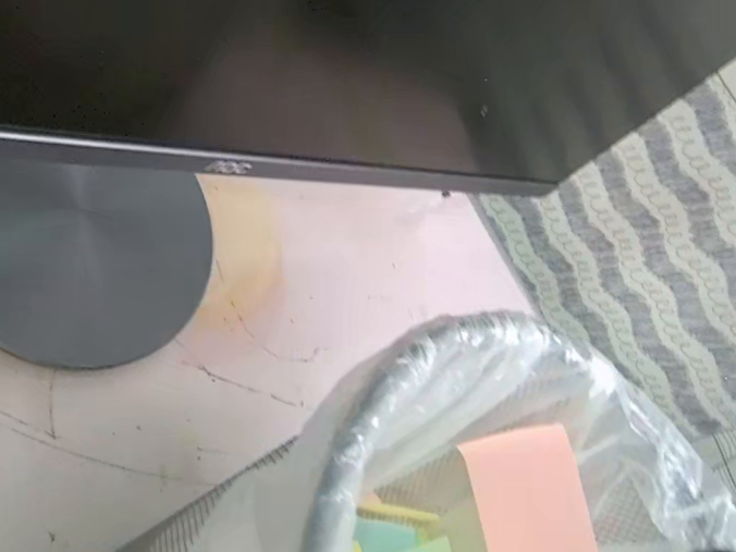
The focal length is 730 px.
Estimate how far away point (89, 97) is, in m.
0.27
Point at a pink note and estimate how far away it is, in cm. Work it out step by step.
Position in the image: (522, 464)
Opposite edges: (483, 530), (586, 502)
Size in pixels = sqrt((586 - 483)**2 + (530 - 502)**2) = 107 px
Physical size ~ 4.9 cm
Depth = focal length * physical size / size in pixels = 730 * 4.9 / 107 = 33.4 cm
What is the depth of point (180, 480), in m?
0.46
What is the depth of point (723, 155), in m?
0.70
